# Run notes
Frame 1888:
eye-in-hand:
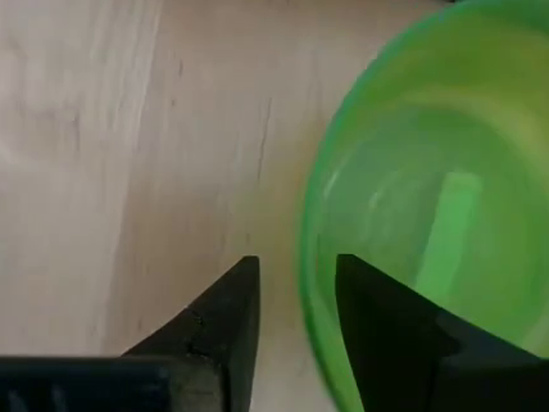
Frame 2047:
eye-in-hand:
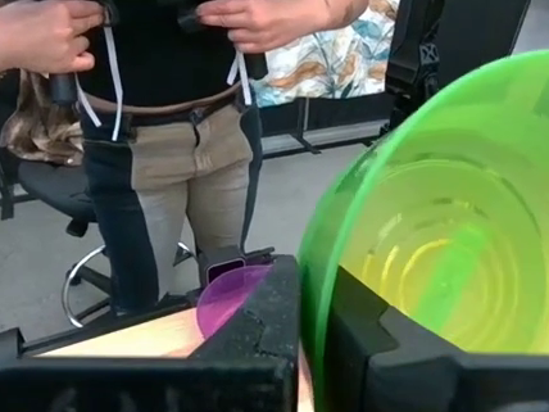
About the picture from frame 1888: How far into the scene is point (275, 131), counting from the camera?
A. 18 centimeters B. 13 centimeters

B

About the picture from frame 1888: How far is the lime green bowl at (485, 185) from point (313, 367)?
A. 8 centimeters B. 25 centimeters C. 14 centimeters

A

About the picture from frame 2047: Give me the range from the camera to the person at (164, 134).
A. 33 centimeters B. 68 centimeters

B

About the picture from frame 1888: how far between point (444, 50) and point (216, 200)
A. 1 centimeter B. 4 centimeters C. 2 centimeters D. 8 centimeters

D

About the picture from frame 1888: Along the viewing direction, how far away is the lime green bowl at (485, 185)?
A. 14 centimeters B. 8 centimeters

A

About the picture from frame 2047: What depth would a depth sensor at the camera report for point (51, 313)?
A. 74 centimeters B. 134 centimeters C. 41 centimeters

B

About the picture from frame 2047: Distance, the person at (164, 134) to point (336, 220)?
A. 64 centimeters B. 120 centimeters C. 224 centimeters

A

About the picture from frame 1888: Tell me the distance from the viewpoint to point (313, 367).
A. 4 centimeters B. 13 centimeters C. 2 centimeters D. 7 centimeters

B

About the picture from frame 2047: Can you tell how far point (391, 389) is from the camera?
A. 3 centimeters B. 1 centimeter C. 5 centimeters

C

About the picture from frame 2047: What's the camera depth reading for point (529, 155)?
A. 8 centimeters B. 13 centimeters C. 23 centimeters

B

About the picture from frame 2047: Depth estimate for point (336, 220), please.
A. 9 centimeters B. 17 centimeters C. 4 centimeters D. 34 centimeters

A

